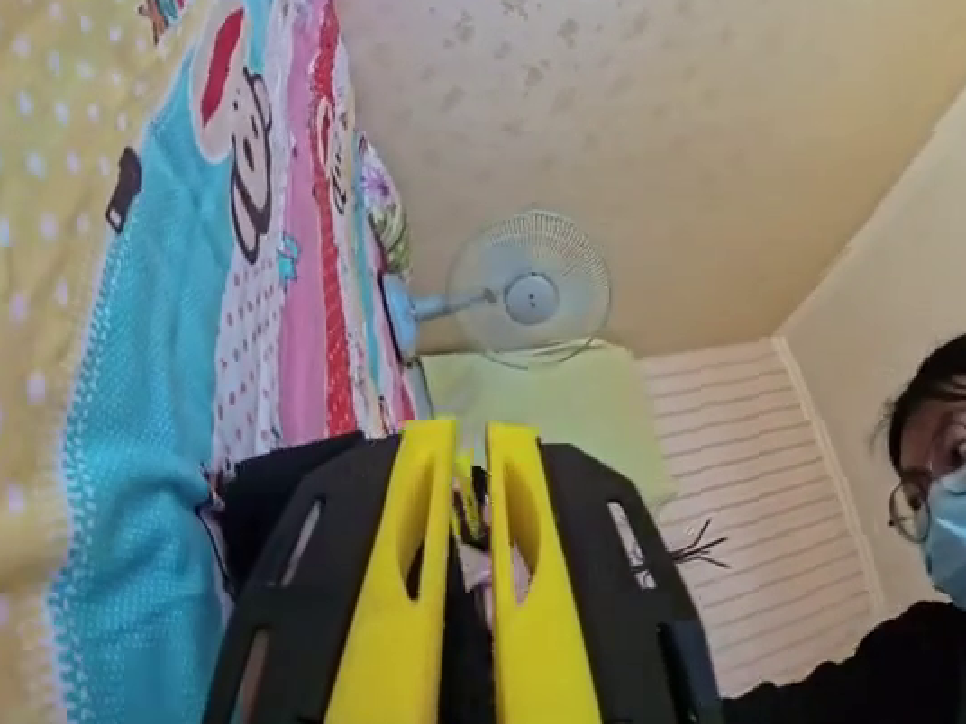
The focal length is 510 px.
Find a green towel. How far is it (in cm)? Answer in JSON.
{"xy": [599, 398], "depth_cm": 262.8}
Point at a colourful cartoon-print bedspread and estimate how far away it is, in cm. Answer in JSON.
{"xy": [71, 218], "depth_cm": 12.7}
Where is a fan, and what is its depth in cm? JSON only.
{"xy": [527, 290], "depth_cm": 142.0}
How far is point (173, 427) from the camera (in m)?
0.192
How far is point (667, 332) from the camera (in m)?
2.827
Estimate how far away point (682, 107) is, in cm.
139.3
